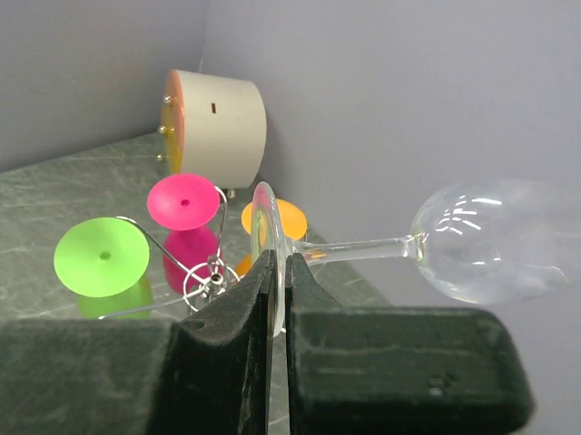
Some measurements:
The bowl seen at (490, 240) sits 16.7 cm from the camera.
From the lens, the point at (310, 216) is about 88.6 cm away.
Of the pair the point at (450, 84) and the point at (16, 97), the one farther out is the point at (16, 97).
